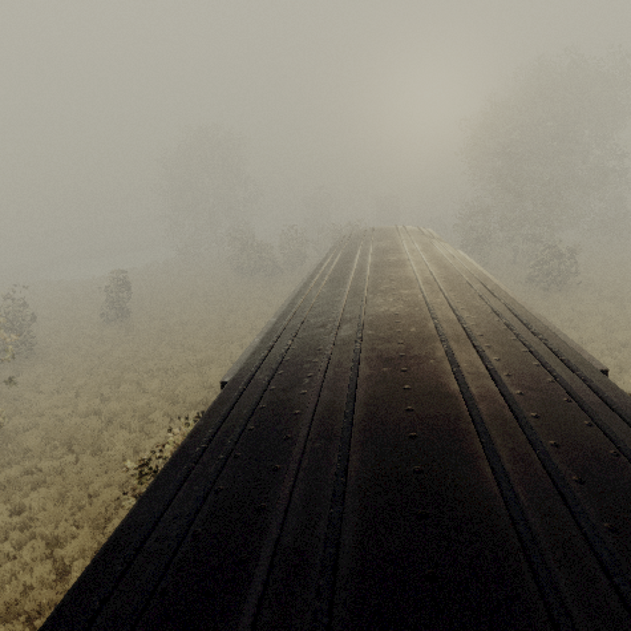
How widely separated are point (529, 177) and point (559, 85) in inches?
237

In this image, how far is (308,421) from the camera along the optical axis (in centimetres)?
298

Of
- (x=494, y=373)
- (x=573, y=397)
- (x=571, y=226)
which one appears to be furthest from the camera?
(x=571, y=226)

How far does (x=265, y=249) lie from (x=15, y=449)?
25.6 meters

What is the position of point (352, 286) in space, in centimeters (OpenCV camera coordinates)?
(62, -48, 705)

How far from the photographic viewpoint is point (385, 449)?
2.52 metres

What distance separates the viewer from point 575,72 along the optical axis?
99.3 ft

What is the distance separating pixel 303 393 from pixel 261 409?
367 mm

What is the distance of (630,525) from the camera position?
1911mm

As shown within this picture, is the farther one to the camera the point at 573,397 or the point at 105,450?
the point at 105,450

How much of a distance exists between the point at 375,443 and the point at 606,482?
1.25 metres

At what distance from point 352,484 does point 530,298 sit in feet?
77.1

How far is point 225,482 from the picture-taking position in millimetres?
2583

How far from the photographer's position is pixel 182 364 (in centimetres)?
1934

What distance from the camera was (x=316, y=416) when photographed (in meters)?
3.08

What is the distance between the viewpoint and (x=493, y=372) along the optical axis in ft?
11.2

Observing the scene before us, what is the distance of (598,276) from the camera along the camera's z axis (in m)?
26.8

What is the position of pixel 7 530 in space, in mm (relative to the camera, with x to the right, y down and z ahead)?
(-7314, 5123, 10225)

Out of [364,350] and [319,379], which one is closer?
[319,379]

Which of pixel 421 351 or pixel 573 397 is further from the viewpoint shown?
pixel 421 351

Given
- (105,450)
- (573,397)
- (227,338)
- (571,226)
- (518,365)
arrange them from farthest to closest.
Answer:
1. (571,226)
2. (227,338)
3. (105,450)
4. (518,365)
5. (573,397)
